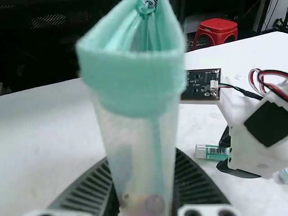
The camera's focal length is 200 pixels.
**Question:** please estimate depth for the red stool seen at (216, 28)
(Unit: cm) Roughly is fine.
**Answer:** Around 161 centimeters.

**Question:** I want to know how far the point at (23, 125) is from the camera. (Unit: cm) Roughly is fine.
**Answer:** Its depth is about 35 centimeters.

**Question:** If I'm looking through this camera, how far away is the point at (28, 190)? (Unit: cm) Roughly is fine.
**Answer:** Close to 26 centimeters.

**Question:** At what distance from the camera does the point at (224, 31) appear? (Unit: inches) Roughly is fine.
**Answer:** It's about 62 inches away.

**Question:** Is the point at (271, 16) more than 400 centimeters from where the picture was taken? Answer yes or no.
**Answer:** no

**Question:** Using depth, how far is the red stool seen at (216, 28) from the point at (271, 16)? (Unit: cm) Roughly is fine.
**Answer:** Around 83 centimeters, point to point.

